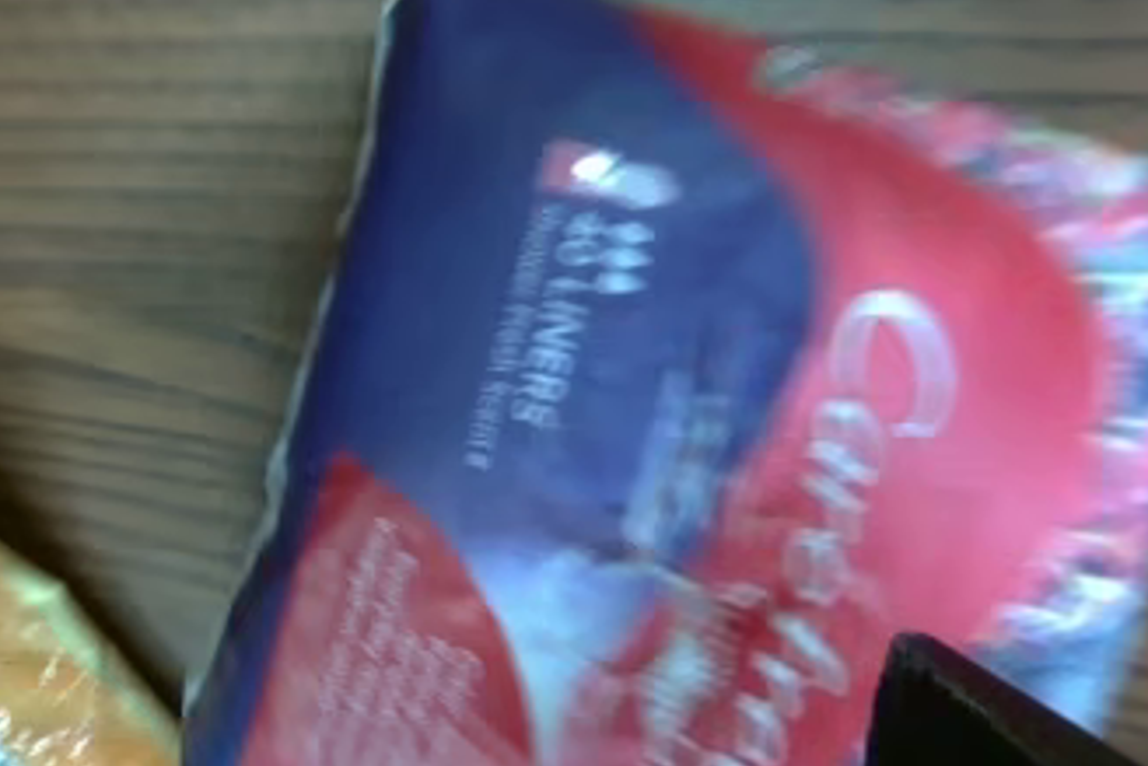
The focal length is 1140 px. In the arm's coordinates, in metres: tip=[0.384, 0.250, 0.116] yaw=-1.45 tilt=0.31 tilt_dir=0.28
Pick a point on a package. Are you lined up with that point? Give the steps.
Package: pixel (775, 334)
Spot straight below the gripper: (444, 481)
Error right in the image: about 0.043 m
Error up in the image: about 0.021 m
Image right, in the arm's axes = (cos(yaw), sin(yaw)) = (cos(-1.45), sin(-1.45)) = (0.121, -0.993)
Image up, in the arm's axes = (-sin(yaw), cos(yaw)) = (0.993, 0.121)
Move = error right * image right + error up * image up = 0.043 * (0.121, -0.993) + 0.021 * (0.993, 0.121) = (0.026, -0.040) m
Target = tip + move = (0.384, 0.250) + (0.026, -0.040) = (0.410, 0.210) m
Length of the move = sqrt(0.026^2 + (-0.040)^2) = 0.048 m
Lined up (within 0.02 m)? 0.048 >= 0.02, so no
